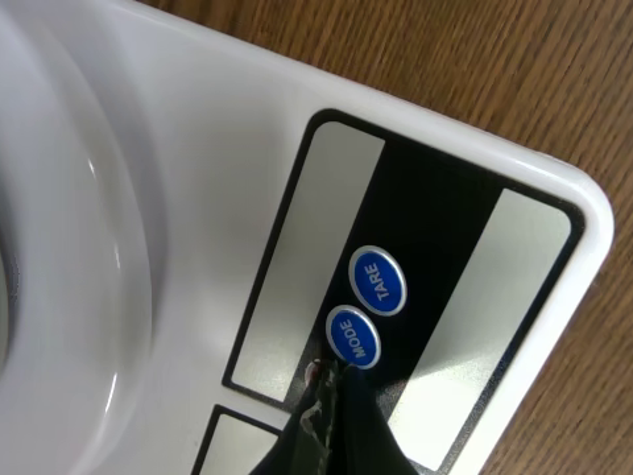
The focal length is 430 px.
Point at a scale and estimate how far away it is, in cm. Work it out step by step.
Pixel: (198, 172)
Edge pixels: (0, 237), (611, 237)
Size in the image = 611 - 0 = 611 px
Real size ≈ 12.0 cm
Distance from the camera = focal length × real size / size in the image = 430 × 12.0 / 611 = 8.4 cm
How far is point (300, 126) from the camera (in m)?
0.085
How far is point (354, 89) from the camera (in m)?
0.082
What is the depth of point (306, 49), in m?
0.103
